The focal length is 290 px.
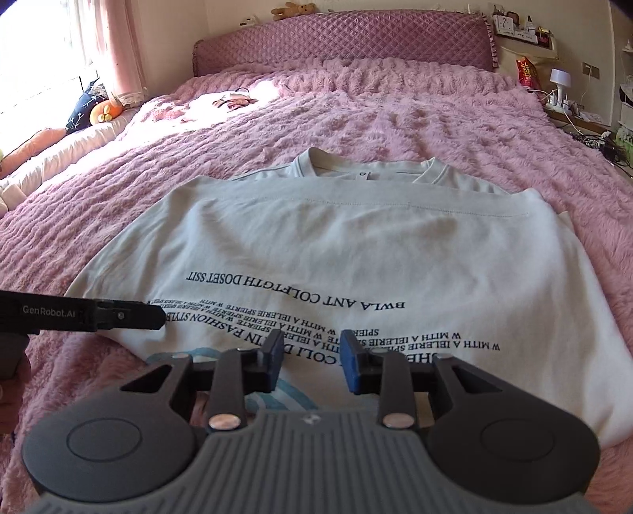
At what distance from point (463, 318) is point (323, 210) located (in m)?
0.173

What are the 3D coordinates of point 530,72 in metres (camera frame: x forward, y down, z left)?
(1.010, -1.038, -1.176)

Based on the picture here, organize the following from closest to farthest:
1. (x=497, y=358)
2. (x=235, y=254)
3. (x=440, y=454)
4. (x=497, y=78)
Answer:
(x=440, y=454) < (x=497, y=358) < (x=235, y=254) < (x=497, y=78)

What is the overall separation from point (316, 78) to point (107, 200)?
120.8 cm

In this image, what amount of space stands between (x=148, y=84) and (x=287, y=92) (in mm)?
920

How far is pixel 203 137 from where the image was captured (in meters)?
0.744

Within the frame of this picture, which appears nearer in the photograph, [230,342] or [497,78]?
[230,342]

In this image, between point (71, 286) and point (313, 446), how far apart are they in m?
0.317

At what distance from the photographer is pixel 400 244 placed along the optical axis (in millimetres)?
229

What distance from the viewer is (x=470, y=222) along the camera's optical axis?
0.789 ft

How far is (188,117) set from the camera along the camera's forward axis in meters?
1.148

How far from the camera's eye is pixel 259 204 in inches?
12.33

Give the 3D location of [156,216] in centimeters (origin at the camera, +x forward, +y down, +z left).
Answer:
(32.4, -5.9, 19.0)

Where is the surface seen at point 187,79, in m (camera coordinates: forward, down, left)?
(1.725, -1.363, 0.912)

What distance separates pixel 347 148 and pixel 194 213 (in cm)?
27.8

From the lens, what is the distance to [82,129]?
1229mm

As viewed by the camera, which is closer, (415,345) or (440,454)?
(440,454)

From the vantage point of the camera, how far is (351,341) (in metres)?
0.109

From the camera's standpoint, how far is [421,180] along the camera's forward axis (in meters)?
0.318

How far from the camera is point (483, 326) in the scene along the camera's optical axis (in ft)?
0.500

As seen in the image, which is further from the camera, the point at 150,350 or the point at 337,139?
the point at 337,139

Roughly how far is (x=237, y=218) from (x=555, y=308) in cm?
28.8

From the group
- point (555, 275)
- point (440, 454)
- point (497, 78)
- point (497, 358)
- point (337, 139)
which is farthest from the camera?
point (497, 78)
